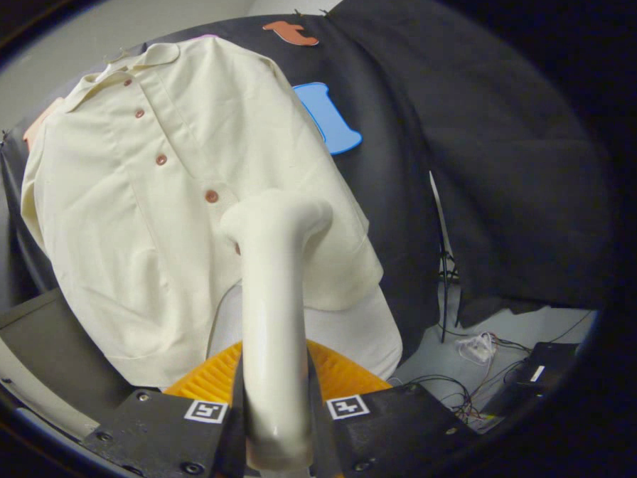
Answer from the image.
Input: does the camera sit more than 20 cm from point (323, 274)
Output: Yes
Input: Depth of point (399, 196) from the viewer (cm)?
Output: Approximately 70.9 cm.
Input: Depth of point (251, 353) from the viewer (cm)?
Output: About 10.2 cm.
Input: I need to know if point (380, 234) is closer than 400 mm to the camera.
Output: No
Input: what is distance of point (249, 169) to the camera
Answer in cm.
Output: Around 24.7 cm.
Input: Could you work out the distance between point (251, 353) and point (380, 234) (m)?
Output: Around 0.665 m, point to point.
